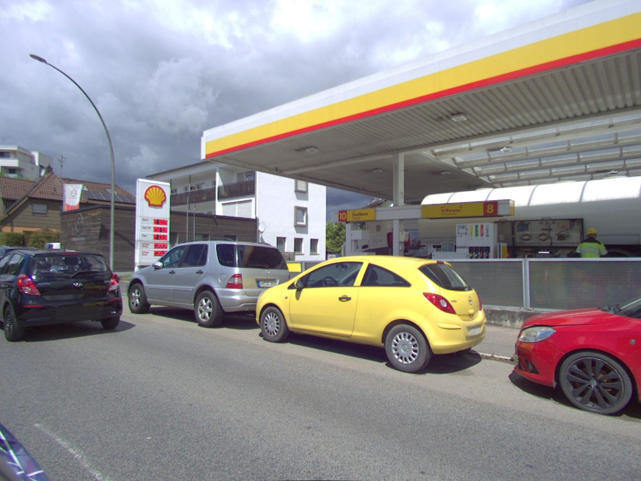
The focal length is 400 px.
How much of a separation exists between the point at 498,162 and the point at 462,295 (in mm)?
13299

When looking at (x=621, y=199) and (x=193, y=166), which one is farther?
(x=193, y=166)

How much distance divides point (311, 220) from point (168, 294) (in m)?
26.6

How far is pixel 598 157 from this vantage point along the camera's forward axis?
1649cm

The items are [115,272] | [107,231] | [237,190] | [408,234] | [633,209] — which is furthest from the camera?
[237,190]

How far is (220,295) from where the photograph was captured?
764 centimetres

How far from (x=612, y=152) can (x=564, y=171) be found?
10.7 ft

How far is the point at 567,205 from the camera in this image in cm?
1237

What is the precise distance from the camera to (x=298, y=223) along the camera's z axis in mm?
34294

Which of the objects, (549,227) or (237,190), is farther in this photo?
(237,190)

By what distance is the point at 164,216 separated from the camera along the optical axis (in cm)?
2170

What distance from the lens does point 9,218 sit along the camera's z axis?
3679 cm

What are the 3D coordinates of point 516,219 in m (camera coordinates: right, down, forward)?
(6.49, -0.67, 13.25)

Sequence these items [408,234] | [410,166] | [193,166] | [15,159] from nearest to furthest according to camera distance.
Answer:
1. [408,234]
2. [410,166]
3. [193,166]
4. [15,159]

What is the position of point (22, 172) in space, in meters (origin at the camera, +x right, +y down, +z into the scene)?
(-57.68, -12.79, 77.27)

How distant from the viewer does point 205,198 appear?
34928mm

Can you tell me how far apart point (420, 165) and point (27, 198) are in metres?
39.3

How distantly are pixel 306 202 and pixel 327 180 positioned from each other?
14423 mm

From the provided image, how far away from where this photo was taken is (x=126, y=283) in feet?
22.1

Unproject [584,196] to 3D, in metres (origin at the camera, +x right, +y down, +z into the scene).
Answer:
(8.04, -1.30, 12.16)

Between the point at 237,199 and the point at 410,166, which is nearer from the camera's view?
the point at 410,166

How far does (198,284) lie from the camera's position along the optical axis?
8.14m

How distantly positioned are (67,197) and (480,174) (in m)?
33.1
